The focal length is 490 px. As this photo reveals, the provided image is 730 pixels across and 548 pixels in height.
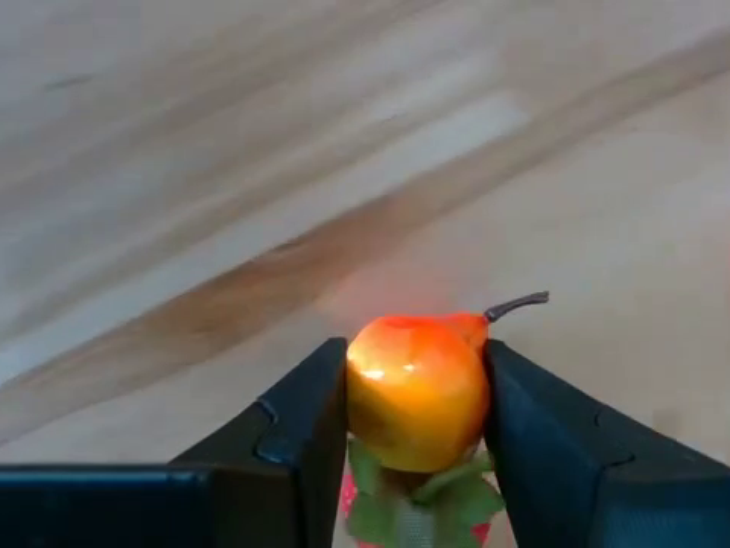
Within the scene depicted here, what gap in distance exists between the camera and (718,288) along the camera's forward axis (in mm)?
138

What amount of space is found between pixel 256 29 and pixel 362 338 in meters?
0.063

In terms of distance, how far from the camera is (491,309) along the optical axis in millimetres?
121

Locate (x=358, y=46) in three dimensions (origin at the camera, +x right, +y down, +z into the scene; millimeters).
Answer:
(-1, -46, 100)

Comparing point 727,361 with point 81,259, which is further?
point 727,361

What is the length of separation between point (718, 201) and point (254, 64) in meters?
0.123

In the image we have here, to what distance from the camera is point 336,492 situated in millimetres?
84

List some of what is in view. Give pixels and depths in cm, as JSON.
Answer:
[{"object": "small glossy orange-yellow toy pear", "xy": [417, 387], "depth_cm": 8.5}]

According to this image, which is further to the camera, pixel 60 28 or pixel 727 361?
pixel 727 361

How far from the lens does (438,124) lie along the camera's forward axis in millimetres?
108

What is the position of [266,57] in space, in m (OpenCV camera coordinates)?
(-0.019, -0.042, 0.096)

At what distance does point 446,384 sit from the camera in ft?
0.281

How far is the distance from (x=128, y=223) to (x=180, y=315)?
0.021 metres

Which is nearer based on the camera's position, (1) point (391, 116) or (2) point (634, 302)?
(1) point (391, 116)

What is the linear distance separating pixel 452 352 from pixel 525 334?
44 millimetres

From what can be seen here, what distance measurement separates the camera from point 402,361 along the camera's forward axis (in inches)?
3.43

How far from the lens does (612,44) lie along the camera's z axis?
0.113m

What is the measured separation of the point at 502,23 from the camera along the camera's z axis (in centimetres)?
10.6
